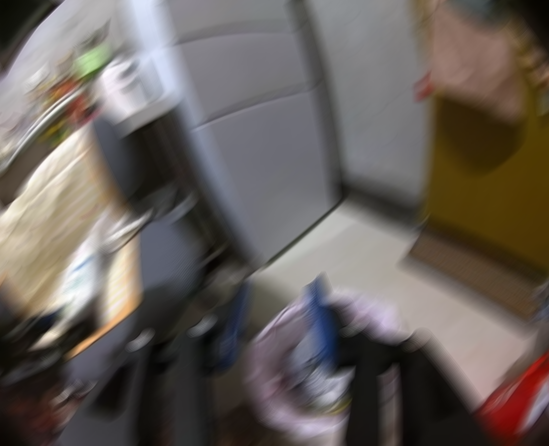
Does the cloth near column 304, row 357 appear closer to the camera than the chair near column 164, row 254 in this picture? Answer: no
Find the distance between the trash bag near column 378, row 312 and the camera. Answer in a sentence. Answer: The z-distance from the camera to the trash bag near column 378, row 312 is 346 mm.
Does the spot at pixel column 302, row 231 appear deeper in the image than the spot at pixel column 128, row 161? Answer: yes
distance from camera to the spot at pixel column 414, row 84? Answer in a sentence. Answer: The camera sees the spot at pixel column 414, row 84 at a depth of 461 mm.
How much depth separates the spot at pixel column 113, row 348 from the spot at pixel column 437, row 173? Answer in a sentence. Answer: The offset in depth of the spot at pixel column 437, row 173 relative to the spot at pixel column 113, row 348 is 344 mm.
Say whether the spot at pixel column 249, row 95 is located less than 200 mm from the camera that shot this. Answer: no
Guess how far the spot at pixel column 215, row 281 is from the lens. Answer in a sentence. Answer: From where the picture was taken, the spot at pixel column 215, row 281 is about 901 mm away.
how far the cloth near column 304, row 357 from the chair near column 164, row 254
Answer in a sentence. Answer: The estimated distance from the chair near column 164, row 254 to the cloth near column 304, row 357 is 351 mm.
